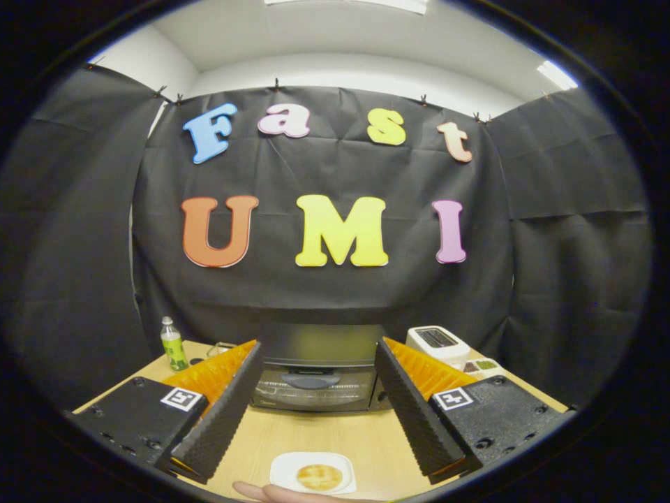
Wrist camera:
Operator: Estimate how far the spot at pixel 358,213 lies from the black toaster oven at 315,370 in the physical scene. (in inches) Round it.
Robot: 27
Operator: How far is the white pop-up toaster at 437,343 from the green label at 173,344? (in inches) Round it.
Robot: 27
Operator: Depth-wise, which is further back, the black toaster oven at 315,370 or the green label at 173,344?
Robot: green label
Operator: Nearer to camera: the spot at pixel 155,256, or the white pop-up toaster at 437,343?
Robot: white pop-up toaster at 437,343
